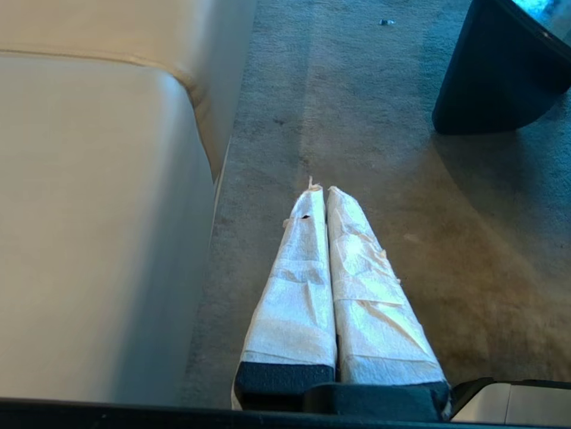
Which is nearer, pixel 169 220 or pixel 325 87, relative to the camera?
pixel 169 220

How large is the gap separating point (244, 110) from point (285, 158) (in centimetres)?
15.7

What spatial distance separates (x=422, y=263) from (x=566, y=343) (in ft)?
0.92

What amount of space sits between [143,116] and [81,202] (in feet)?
0.31

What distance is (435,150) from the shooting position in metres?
0.84

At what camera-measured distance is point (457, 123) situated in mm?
809

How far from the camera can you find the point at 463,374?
645mm

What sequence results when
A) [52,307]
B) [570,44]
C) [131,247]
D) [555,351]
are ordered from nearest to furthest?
[52,307]
[131,247]
[570,44]
[555,351]

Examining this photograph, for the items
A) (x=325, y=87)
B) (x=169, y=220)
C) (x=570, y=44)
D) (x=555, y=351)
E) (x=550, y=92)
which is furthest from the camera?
(x=325, y=87)

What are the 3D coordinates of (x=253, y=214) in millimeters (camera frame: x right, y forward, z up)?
(-63, 764, 0)

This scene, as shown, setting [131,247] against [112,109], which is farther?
[112,109]

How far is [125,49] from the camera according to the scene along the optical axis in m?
0.38

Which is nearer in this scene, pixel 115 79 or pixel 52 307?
pixel 52 307

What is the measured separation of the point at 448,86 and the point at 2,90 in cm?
69.5

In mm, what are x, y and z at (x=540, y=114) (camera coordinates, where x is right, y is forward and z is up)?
(556, 828, 217)

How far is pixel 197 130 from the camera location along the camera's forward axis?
429 millimetres

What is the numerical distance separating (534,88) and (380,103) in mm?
305

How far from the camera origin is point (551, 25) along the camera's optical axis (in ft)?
1.27

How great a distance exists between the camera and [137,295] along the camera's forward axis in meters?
0.28

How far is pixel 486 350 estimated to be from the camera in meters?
0.66

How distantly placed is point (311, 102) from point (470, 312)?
0.55 metres

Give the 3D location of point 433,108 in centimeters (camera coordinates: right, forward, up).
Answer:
(34.4, 88.9, 24.6)

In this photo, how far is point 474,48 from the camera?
0.63 meters
